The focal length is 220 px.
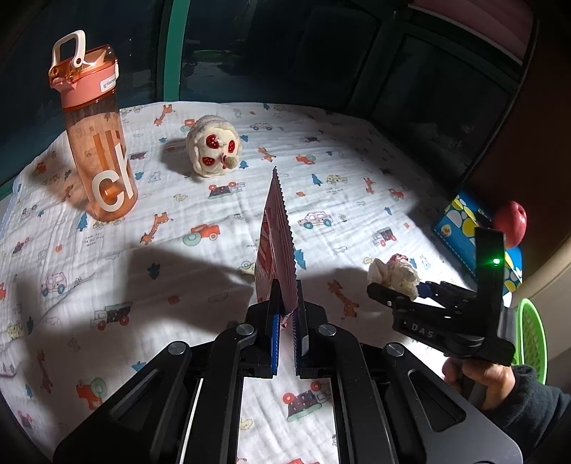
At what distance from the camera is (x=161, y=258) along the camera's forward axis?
0.699ft

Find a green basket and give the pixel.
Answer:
(532, 336)

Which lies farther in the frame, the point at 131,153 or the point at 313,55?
the point at 313,55

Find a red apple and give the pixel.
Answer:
[512,223]

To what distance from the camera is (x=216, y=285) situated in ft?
0.698

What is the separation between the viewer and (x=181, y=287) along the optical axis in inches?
7.91

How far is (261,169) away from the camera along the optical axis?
1.158 ft

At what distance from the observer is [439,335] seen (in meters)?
0.126

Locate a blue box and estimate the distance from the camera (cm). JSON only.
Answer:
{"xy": [468, 236], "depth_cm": 29.7}

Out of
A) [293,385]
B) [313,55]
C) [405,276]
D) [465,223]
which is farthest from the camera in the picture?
[313,55]

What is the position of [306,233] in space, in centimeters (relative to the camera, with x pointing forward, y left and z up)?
(28.7, -2.5, -0.4)

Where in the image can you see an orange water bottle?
[96,143]

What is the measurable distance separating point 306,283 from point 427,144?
625 millimetres

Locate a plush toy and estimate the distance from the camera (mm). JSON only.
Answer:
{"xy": [214, 150], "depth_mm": 269}

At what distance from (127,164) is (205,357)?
9.62 inches

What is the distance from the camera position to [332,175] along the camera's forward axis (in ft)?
1.288

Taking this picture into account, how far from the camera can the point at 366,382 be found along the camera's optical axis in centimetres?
5.2

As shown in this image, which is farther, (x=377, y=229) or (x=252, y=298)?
(x=377, y=229)

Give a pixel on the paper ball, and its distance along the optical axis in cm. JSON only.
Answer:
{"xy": [393, 275], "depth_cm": 21.3}

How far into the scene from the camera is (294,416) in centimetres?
14.6

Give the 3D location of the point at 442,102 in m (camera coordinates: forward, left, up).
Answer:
(0.454, -0.468, 0.387)

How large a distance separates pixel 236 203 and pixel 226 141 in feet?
0.287

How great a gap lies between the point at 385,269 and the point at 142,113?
47.7 centimetres
